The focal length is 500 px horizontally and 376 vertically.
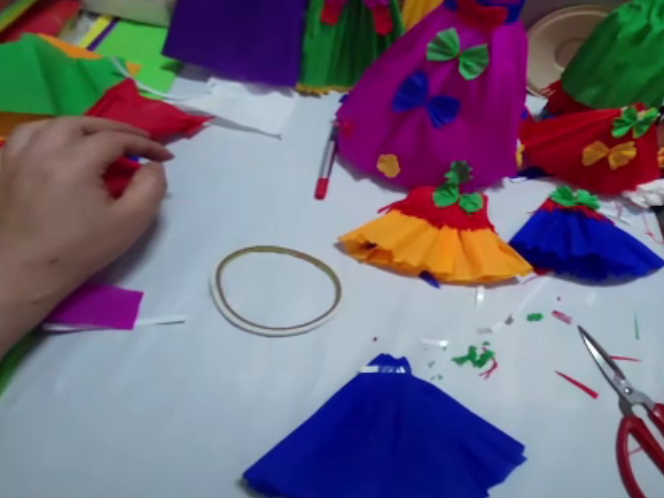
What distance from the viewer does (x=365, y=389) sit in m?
0.310

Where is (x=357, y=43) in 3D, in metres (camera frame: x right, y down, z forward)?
(0.025, -0.254, 0.457)

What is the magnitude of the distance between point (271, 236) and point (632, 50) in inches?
14.22

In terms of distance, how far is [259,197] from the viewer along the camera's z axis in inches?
16.46

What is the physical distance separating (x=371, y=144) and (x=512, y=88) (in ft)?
0.424

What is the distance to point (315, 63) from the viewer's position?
1.529 ft

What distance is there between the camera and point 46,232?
30.7cm

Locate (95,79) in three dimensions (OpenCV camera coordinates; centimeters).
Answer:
(-17.8, -18.0, 44.1)

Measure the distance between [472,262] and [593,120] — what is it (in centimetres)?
20.5

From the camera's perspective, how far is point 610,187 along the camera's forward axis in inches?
17.36

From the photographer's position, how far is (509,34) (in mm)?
321

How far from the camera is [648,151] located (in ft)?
1.341

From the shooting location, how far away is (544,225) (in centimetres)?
39.4

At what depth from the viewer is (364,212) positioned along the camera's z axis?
1.373ft

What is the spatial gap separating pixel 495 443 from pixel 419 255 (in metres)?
0.170

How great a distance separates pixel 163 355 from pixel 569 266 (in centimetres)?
29.4

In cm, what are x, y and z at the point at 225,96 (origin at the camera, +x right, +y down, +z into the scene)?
(-8.9, -18.1, 47.0)
